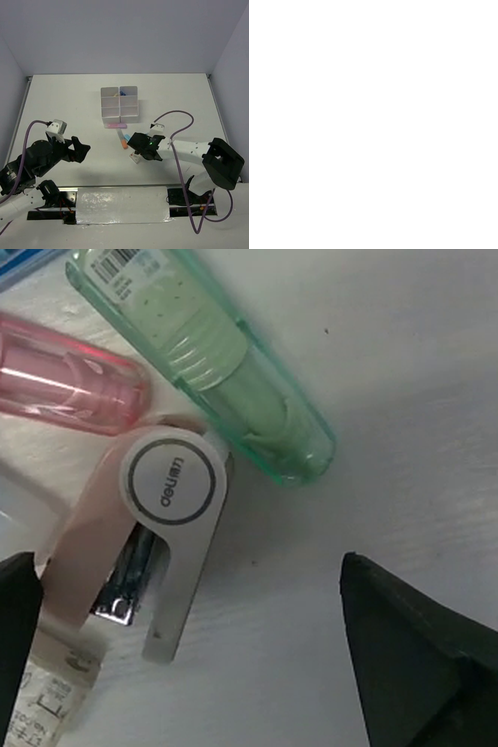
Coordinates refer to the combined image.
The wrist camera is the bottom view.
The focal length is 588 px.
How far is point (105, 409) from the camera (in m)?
0.15
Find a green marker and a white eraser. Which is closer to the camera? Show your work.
Green marker: at (198, 343), depth ~ 14.3 cm
White eraser: at (52, 695), depth ~ 16.5 cm
Depths: 14.3 < 16.5
Closer to the camera: green marker
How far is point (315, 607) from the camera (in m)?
0.17
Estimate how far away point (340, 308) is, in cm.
15.4
